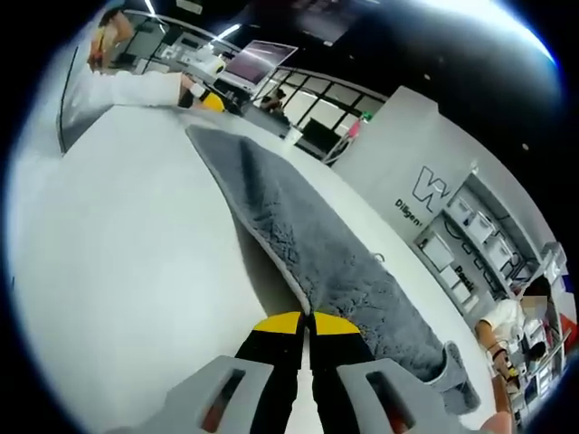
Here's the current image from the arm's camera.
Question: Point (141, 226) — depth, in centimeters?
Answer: 10.0 centimeters

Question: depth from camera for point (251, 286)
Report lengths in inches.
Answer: 5.3 inches

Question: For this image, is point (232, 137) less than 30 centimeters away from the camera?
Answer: no

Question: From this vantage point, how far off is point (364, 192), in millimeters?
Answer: 2738 millimeters

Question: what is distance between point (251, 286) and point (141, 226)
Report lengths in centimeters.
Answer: 9.3 centimeters

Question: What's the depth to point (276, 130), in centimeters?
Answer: 229.0 centimeters

